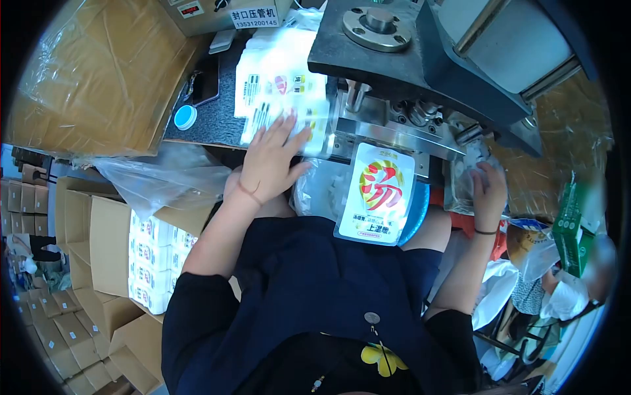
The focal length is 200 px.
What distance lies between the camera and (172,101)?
0.382 meters

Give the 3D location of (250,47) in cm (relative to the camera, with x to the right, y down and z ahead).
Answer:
(-13.7, -34.7, 35.9)

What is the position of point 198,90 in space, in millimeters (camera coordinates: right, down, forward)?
(-284, -273, 408)

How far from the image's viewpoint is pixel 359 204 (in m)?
0.331

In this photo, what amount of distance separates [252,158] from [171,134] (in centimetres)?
26.5

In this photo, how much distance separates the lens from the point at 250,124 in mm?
391

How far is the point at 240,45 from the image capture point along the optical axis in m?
0.395

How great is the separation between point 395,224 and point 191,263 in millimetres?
385

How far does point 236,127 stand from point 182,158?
0.410 meters

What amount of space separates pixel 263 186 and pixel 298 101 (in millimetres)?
194

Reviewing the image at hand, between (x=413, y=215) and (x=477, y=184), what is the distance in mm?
241

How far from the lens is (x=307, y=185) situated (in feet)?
1.814

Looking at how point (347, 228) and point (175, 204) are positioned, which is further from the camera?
point (175, 204)

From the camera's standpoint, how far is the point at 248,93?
380 millimetres

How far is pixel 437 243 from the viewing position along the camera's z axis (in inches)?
20.02

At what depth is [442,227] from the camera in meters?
0.520

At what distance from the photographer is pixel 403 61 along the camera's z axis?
4.33 inches

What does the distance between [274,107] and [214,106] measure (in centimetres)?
15.0

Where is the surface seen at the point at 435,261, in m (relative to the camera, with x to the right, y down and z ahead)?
(0.372, 0.190, 0.502)
